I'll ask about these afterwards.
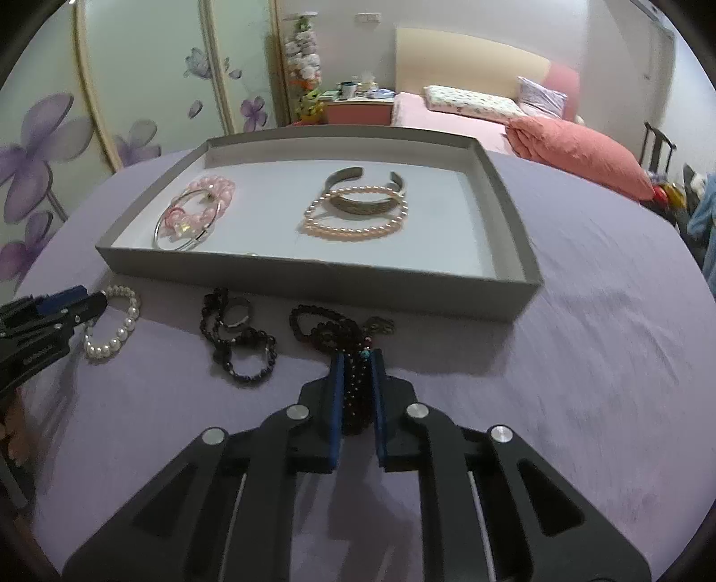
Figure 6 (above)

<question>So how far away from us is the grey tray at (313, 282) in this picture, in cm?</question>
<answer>Roughly 13.6 cm.</answer>
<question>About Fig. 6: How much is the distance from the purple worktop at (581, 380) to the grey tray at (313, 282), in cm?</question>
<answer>Around 16.2 cm.</answer>
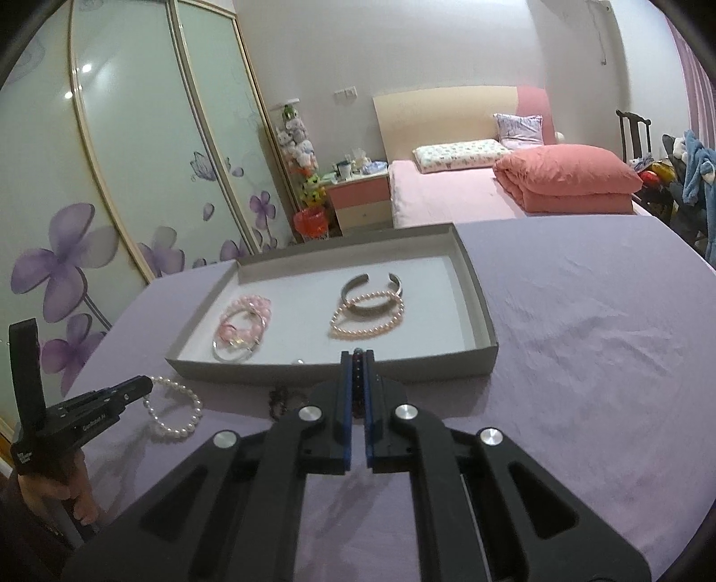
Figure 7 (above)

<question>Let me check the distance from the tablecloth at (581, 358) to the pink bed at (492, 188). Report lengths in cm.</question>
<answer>That's roughly 131.7 cm.</answer>
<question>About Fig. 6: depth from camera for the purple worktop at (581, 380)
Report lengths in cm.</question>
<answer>The camera is 11.2 cm from the purple worktop at (581, 380).</answer>
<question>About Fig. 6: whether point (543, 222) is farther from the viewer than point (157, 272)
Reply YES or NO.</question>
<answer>YES</answer>
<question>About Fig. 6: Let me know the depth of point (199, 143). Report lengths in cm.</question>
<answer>Point (199, 143) sits about 105.8 cm away.</answer>
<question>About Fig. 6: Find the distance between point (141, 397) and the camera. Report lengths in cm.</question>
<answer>About 11.4 cm.</answer>
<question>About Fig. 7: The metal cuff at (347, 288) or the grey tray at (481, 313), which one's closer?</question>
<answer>The grey tray is closer to the camera.</answer>
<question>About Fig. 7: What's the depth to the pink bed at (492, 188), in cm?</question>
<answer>Looks like 122.8 cm.</answer>
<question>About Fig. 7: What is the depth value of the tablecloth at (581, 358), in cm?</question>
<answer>I'd estimate 16.7 cm.</answer>
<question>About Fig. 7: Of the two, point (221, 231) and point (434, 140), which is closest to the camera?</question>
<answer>Point (221, 231), I think.</answer>
